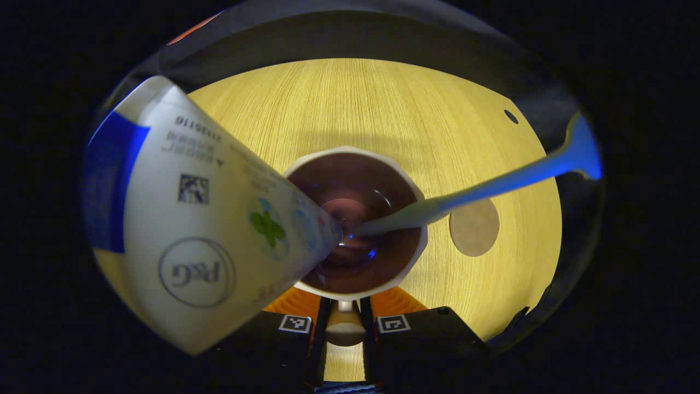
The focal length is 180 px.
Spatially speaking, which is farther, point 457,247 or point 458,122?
point 458,122

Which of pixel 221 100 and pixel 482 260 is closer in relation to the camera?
pixel 482 260

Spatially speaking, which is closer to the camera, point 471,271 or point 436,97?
point 471,271

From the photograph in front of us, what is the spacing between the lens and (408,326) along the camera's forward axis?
0.06 metres

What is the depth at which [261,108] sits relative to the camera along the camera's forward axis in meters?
0.27

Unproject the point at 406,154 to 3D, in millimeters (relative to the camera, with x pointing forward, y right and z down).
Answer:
(252, 91, -84)

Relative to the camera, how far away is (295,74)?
290 mm

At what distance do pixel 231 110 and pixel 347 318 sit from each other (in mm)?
446

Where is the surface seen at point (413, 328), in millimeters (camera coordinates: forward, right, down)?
(56, 30, 66)

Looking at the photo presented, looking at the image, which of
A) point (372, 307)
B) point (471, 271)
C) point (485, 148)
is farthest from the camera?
point (485, 148)

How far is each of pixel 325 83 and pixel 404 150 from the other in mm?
238

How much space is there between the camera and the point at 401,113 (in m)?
0.27

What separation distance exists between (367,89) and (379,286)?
14.63 inches

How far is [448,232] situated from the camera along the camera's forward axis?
22.5 centimetres

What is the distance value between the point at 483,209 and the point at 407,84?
1.105ft

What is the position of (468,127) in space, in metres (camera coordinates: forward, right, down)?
(0.274, 0.258, -0.181)

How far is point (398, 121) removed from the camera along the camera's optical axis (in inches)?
10.50

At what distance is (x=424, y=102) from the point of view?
283mm

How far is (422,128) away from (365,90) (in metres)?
0.15

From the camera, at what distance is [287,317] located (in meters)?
0.06

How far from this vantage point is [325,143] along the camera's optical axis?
0.834 feet

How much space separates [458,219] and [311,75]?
1.432 feet

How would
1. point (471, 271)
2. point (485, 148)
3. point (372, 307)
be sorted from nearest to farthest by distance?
point (372, 307) < point (471, 271) < point (485, 148)
